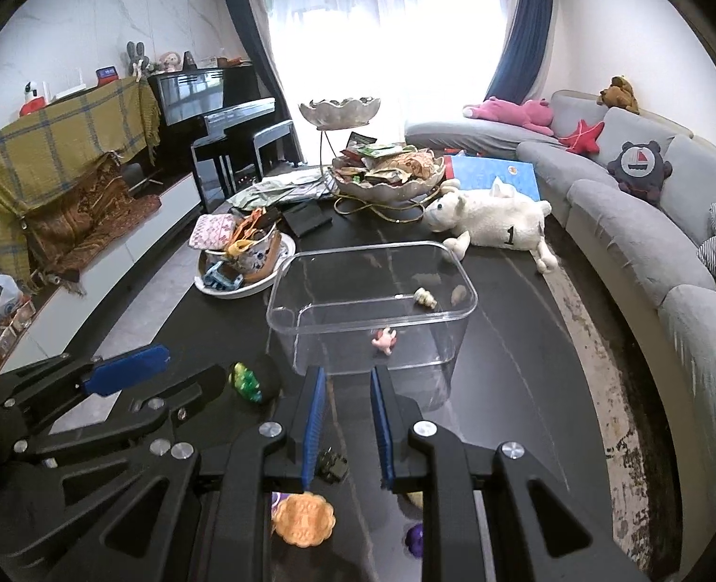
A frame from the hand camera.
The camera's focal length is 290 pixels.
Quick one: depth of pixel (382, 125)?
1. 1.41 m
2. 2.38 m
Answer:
2.
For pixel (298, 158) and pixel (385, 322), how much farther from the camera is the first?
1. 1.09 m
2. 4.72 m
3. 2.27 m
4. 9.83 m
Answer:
3.
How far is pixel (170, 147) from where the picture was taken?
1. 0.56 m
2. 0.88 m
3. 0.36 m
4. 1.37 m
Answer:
4.
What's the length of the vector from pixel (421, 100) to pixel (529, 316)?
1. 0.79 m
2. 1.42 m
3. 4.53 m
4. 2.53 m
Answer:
4.
